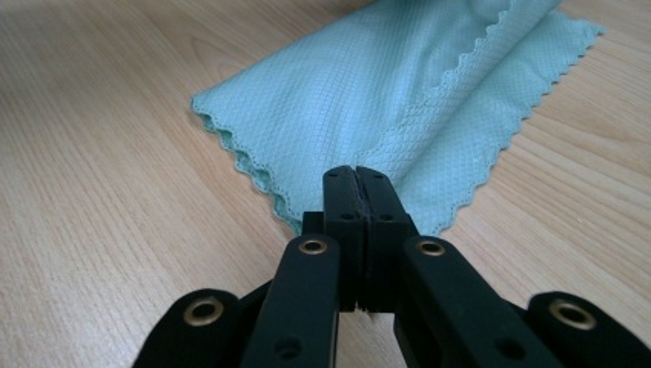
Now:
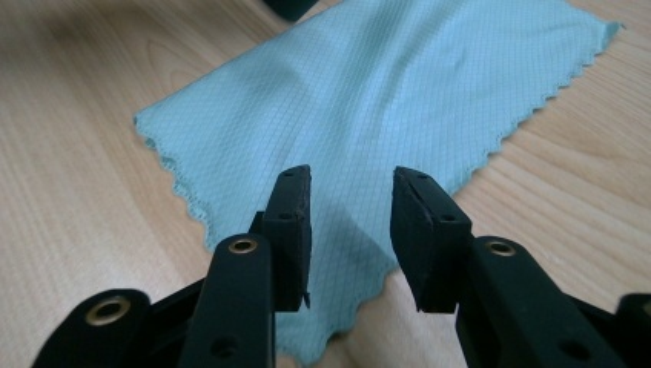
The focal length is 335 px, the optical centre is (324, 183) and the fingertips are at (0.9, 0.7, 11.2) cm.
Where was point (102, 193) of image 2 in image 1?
[167, 170]
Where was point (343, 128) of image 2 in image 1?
[382, 107]
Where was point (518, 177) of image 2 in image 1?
[546, 155]
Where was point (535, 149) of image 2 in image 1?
[557, 133]
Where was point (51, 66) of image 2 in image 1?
[102, 59]
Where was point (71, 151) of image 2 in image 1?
[132, 133]
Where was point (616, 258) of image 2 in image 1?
[642, 223]
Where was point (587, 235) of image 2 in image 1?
[614, 204]
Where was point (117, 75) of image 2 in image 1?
[167, 68]
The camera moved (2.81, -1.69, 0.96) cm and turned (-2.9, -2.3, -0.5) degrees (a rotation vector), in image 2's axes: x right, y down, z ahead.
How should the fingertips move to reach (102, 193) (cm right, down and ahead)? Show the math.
In image 1: (167, 170)
Lens distortion: small
Without the rotation = (167, 170) rotated by (2.9, 2.3, 0.5) degrees = (183, 152)
Disparity in x = 183 − 102 = 81 px
Pixels from centre = 183 − 324 = -141 px
Depth = (focal length × move right − pixels from centre × move ahead) / disparity = (335 × 2.81 − (-141) × 0.96) / 81 = (941.35 − (-135.36)) / 81 = 1076.71 / 81 = 13.3 cm
Right of the camera = (x − centre x) × depth / focal length = (102 − 324) × 13.3 / 335 = -8.8 cm
Down from the camera = (y − centre y) × depth / focal length = (193 − 183) × 13.3 / 335 = 0.4 cm
From the fingertips = (right, down, depth) − fingertips = (-8.8, 0.4, 13.3) − (0.9, 0.7, 11.2) = (-9.7, -0.3, 2.1) cm
Would closing now pinch that exact spot? no
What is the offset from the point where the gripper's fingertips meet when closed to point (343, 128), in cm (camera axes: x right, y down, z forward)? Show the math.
In image 1: (382, 107)
Lens distortion: small
Without the rotation = (382, 107) rotated by (2.9, 2.3, 0.5) degrees = (398, 89)
Disparity in x = 398 − 343 = 55 px
Pixels from centre = 398 − 324 = 74 px
Depth = (focal length × move right − pixels from centre × move ahead) / disparity = (335 × 2.81 − 74 × 0.96) / 55 = (941.35 − 71.04) / 55 = 870.31 / 55 = 15.8 cm
Right of the camera = (x − centre x) × depth / focal length = (343 − 324) × 15.8 / 335 = 0.9 cm
Down from the camera = (y − centre y) × depth / focal length = (128 − 183) × 15.8 / 335 = -2.6 cm
From the fingertips = (right, down, depth) − fingertips = (0.9, -2.6, 15.8) − (0.9, 0.7, 11.2) = (0.0, -3.3, 4.6) cm
Would closing now pinch that exact spot? no
